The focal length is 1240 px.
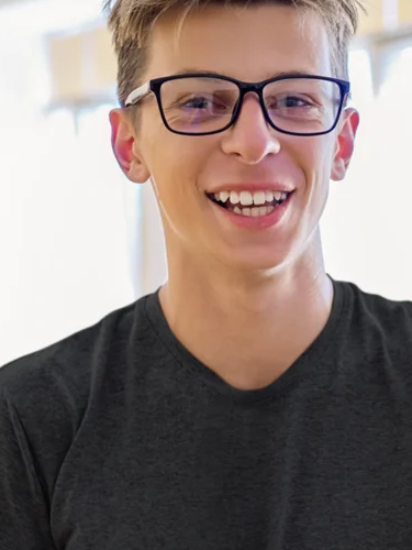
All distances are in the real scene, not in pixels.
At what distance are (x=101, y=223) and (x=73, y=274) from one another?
371 mm

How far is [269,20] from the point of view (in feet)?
3.67

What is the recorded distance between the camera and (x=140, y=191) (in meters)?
6.69

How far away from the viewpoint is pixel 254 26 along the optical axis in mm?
1113

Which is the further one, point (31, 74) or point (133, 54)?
point (31, 74)

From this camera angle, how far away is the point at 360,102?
5.23m

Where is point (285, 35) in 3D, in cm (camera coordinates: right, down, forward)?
(7, -21, 112)

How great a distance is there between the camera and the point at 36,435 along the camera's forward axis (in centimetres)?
110

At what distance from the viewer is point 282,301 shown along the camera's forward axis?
116 centimetres

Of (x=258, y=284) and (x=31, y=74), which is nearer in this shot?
(x=258, y=284)

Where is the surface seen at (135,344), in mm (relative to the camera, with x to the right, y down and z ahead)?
(-66, 66, 1168)

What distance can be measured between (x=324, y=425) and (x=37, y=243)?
673 centimetres

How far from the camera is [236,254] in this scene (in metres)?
1.10

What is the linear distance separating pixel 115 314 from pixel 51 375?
12 cm

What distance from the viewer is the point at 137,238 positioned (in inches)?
275

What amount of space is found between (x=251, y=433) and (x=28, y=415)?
0.65 feet

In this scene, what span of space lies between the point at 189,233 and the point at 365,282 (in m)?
4.15

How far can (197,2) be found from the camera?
1.11 metres

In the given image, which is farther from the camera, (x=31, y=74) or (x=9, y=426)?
(x=31, y=74)

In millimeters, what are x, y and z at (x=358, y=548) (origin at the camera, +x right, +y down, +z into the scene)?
(134, 240, 1076)

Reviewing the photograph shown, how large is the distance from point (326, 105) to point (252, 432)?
31 cm
